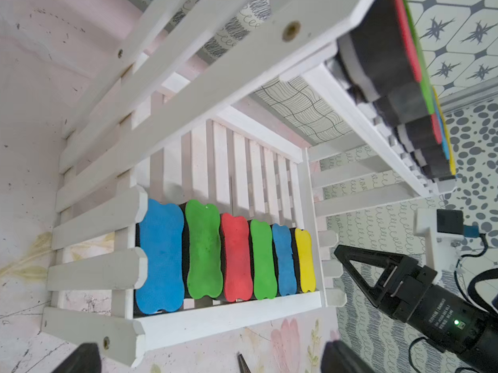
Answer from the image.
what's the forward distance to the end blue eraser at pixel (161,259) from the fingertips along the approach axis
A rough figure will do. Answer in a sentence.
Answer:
Looking down the gripper's axis, the fingertips are behind the end blue eraser at pixel (161,259) by 0.08 m.
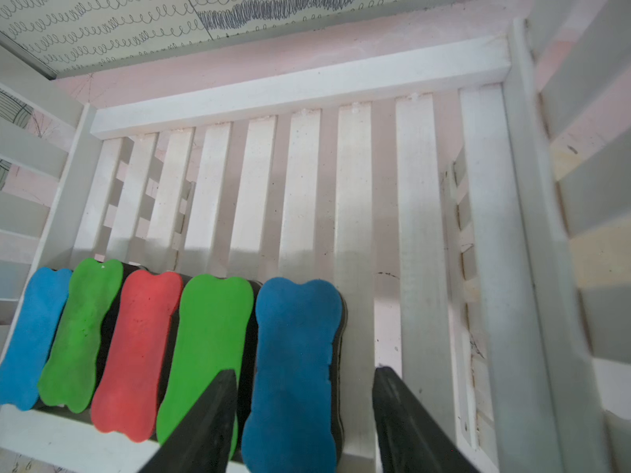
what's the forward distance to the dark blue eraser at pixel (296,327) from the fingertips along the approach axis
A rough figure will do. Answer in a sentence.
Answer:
Looking down the gripper's axis, the fingertips are behind the dark blue eraser at pixel (296,327) by 0.02 m.
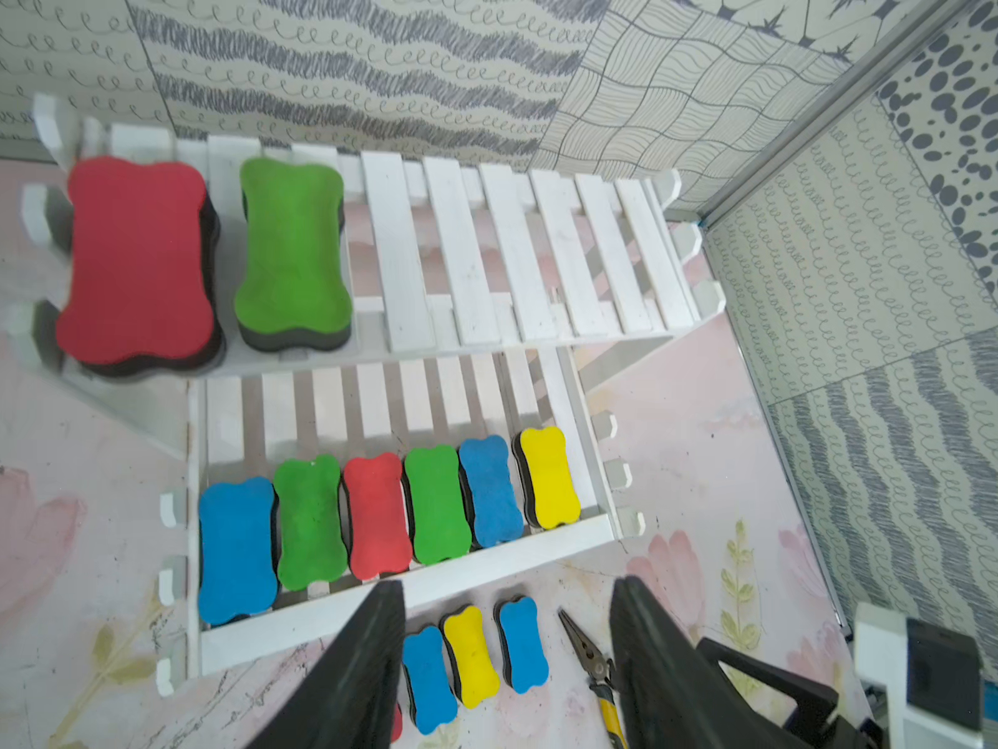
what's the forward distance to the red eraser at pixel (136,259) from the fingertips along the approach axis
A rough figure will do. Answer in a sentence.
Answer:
Looking down the gripper's axis, the fingertips are behind the red eraser at pixel (136,259) by 0.07 m.
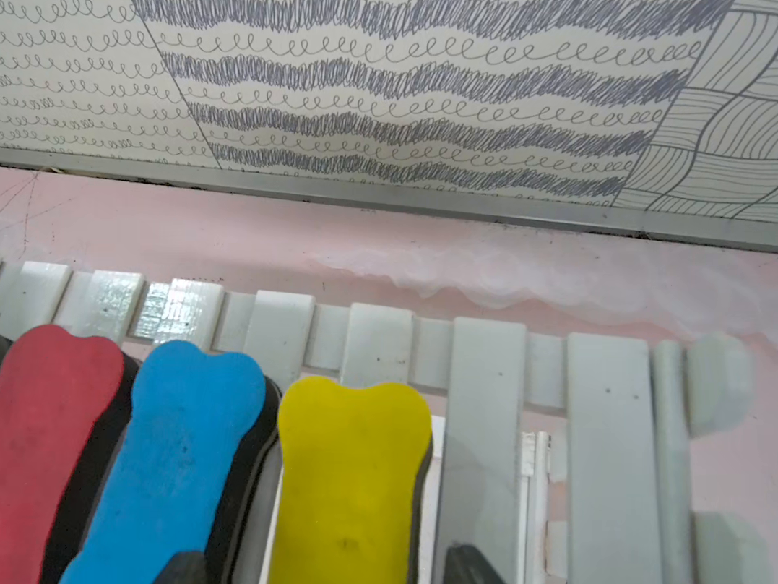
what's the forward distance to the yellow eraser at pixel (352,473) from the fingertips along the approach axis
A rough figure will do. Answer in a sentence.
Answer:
Looking down the gripper's axis, the fingertips are behind the yellow eraser at pixel (352,473) by 0.02 m.
